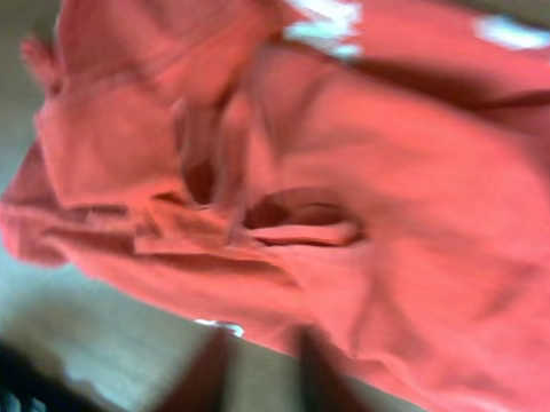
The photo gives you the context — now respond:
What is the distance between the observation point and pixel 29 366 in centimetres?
37.0

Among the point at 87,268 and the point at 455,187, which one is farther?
the point at 87,268

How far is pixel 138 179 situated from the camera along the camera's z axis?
243 millimetres

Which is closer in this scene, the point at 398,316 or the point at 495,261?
the point at 495,261

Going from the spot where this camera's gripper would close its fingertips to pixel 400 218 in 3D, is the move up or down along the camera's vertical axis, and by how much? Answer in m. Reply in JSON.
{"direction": "up", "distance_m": 0.028}

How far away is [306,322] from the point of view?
246 mm

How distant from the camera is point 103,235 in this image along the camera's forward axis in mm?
268

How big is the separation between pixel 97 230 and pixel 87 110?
0.283 ft

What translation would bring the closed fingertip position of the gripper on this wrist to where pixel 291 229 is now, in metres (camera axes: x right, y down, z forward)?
(0.013, -0.022, 0.108)

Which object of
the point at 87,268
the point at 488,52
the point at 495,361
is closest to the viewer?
the point at 488,52

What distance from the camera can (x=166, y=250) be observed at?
0.834 feet

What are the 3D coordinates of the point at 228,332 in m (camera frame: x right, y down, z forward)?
(-0.034, 0.094, 0.274)

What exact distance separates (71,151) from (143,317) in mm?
144

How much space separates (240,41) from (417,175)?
4.92 inches

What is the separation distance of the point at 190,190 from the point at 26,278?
0.224m

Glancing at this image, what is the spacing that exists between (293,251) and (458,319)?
0.100 metres

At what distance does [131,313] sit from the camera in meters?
0.306

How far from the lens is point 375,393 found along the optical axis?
0.250m

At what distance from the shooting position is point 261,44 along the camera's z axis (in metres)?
0.207

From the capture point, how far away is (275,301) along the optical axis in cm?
24.4

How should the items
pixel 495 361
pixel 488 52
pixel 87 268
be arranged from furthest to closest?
pixel 87 268
pixel 495 361
pixel 488 52

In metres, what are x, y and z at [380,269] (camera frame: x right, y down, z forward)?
(0.060, 0.036, 0.214)

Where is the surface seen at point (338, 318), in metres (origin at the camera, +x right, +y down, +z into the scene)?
(0.039, 0.070, 0.231)

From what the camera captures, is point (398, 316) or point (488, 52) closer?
point (488, 52)

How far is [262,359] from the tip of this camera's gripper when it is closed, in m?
0.195

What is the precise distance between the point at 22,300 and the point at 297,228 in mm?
308

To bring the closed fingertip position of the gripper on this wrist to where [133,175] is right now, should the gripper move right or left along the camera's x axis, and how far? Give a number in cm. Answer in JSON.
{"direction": "left", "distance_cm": 9.0}
